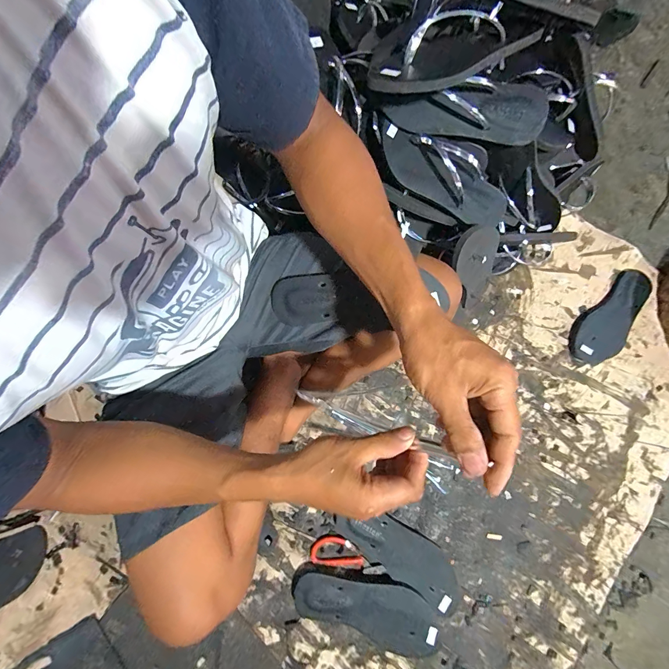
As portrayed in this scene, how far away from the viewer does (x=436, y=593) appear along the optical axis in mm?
569

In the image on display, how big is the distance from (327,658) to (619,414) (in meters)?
0.707

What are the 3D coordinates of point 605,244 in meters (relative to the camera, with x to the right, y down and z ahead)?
(0.598, -0.198, 0.725)

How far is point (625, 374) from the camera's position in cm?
67.9

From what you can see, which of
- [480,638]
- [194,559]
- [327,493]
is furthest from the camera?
[480,638]

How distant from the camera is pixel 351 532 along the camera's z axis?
0.595m

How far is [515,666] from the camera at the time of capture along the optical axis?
561 millimetres

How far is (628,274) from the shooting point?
0.705 metres

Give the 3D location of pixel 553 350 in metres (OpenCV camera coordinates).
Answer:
(0.460, 0.034, 0.689)

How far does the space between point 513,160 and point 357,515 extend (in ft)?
1.868

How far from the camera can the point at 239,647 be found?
55.6 cm

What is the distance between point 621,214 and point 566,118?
0.364 metres

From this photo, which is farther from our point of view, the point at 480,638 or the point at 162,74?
the point at 480,638

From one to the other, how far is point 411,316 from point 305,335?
0.838 ft

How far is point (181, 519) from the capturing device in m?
0.390

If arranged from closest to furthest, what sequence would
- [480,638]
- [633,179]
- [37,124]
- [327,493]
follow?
[37,124] < [327,493] < [480,638] < [633,179]

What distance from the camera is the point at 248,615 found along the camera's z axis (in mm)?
564

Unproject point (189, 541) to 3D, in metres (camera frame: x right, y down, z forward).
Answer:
(-0.178, 0.255, 0.404)

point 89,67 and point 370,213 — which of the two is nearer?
point 89,67

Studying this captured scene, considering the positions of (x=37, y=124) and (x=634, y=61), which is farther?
(x=634, y=61)

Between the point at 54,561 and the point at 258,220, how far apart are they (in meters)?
0.683

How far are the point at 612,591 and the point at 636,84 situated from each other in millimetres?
1144

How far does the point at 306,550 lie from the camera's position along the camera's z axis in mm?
594
